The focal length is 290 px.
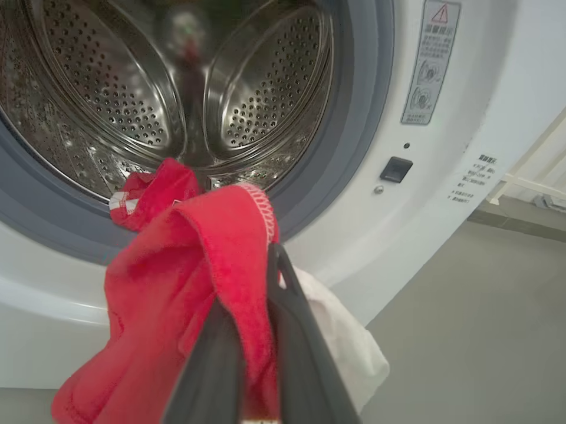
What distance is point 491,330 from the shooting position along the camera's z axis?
35.51 inches

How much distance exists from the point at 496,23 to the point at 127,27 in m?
0.50

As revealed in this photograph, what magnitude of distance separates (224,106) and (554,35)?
0.45m

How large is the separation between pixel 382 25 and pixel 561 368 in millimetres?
1195

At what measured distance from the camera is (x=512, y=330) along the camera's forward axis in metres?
0.93

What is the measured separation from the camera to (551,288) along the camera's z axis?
1.24 metres

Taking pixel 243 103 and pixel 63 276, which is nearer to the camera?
pixel 63 276

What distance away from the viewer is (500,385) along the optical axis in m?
0.73

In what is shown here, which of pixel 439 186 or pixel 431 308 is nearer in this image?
pixel 439 186

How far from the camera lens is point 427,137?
0.25m

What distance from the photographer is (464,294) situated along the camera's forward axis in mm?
1009

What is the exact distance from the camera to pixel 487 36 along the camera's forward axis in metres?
0.20

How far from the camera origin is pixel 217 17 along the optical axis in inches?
18.00

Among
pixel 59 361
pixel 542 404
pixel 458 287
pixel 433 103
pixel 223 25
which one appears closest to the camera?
pixel 433 103

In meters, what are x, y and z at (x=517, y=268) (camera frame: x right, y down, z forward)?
(1.030, 0.249, 1.298)

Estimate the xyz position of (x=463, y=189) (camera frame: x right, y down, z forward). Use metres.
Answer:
(0.164, -0.019, 0.272)

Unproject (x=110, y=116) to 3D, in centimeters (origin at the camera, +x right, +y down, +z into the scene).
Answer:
(-32.2, -17.9, 51.8)

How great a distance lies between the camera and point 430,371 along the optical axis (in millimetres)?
698

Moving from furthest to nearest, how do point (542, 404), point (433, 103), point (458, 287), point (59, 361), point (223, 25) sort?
1. point (458, 287)
2. point (542, 404)
3. point (223, 25)
4. point (59, 361)
5. point (433, 103)

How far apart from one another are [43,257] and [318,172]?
27.0 centimetres

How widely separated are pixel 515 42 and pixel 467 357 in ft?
2.77

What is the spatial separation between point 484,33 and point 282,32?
0.34 m

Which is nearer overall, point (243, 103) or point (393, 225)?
point (393, 225)
